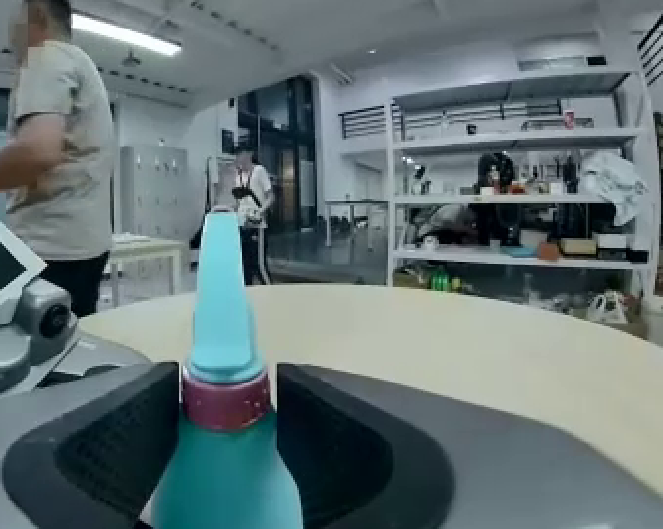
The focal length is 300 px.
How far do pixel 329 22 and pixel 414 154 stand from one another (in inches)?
61.62

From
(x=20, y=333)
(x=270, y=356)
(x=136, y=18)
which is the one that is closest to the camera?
(x=20, y=333)

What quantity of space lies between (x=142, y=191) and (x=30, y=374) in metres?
3.727

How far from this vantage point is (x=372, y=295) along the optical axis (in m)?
0.710

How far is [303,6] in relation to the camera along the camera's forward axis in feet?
7.025

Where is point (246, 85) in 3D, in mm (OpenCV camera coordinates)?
(-973, -2311, 3298)

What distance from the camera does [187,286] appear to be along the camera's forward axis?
10.360 ft

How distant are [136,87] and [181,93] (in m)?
0.753

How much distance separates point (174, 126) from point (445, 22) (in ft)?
12.067

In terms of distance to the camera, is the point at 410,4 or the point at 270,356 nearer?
the point at 270,356

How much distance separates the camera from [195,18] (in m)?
1.856

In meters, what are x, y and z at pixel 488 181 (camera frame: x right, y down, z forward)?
(1.193, -0.565, 2.195)

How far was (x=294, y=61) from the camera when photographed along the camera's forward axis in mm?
2908

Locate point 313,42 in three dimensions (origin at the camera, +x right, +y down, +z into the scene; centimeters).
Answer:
(-4.0, -238.8, 275.3)

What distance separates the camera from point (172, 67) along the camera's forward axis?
2.777 metres

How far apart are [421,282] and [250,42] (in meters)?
2.823

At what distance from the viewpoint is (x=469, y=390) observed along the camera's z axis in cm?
35.5

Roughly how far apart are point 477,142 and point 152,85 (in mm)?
3924

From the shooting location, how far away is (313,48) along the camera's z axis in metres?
2.779

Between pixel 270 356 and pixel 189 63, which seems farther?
pixel 189 63

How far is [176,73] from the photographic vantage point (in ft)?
9.698

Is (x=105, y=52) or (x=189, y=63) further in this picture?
(x=189, y=63)

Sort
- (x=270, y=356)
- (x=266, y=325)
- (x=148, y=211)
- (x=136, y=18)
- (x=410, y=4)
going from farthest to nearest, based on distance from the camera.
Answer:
1. (x=148, y=211)
2. (x=410, y=4)
3. (x=136, y=18)
4. (x=266, y=325)
5. (x=270, y=356)
